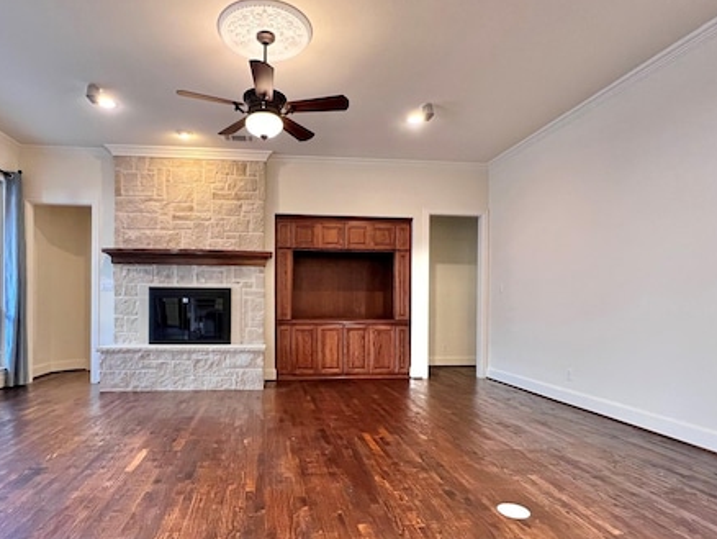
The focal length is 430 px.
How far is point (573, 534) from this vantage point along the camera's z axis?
2.04 meters

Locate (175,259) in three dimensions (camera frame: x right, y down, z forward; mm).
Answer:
(-2422, -116, 5402)

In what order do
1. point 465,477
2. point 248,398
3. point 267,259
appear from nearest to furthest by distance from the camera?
point 465,477 < point 248,398 < point 267,259

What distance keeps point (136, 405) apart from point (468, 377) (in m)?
4.49

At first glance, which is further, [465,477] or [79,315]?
[79,315]

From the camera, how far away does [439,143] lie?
5.78 metres

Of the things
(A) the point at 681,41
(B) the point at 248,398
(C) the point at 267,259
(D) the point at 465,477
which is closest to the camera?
(D) the point at 465,477

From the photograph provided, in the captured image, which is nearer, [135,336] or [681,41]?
[681,41]

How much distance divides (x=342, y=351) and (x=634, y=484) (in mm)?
3998

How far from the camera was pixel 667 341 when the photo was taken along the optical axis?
3.76 m

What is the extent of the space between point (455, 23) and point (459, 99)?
127 cm

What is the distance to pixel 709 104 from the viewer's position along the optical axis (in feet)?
11.8

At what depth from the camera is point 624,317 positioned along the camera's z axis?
4188mm

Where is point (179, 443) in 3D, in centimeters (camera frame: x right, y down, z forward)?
(-139, 134, 305)

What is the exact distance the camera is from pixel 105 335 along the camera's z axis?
531 centimetres

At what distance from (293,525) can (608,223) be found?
4.02 meters

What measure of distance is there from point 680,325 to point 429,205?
11.7 ft

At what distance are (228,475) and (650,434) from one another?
3.41m

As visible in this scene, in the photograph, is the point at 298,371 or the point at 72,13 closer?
the point at 72,13

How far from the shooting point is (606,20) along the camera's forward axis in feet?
11.1

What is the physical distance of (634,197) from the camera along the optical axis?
420 cm

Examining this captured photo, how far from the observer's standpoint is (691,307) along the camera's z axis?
3.60 metres

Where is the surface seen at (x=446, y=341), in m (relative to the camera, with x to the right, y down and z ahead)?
(1.44, 1.27, 7.48)
